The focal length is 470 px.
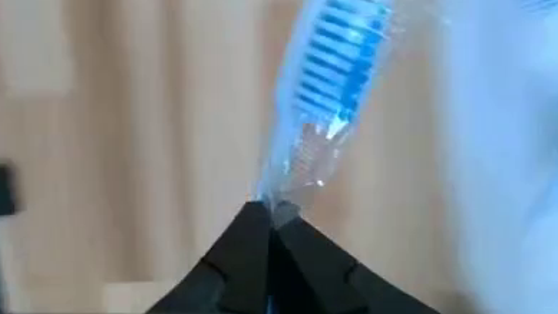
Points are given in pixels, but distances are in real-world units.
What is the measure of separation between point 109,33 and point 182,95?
42 millimetres

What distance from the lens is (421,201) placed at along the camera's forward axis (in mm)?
235

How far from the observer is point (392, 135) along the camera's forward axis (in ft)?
0.734

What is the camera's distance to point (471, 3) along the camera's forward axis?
0.205 metres

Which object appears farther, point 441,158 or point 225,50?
point 441,158

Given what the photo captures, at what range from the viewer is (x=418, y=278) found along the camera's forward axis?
9.75 inches

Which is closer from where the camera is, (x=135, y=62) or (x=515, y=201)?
(x=135, y=62)

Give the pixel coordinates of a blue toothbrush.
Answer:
[340, 48]

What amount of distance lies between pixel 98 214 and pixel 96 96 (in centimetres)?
5.9

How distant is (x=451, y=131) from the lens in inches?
8.71

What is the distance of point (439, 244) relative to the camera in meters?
0.242

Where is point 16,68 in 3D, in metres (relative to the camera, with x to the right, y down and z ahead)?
(-0.120, -0.041, 0.199)

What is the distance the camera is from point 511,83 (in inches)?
8.50

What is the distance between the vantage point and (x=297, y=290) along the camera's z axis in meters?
0.078

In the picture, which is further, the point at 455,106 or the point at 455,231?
the point at 455,231

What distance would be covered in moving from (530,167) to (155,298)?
192 mm

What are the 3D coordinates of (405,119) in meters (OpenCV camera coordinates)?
(0.057, -0.017, 0.222)

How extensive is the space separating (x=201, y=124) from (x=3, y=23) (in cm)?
10.0
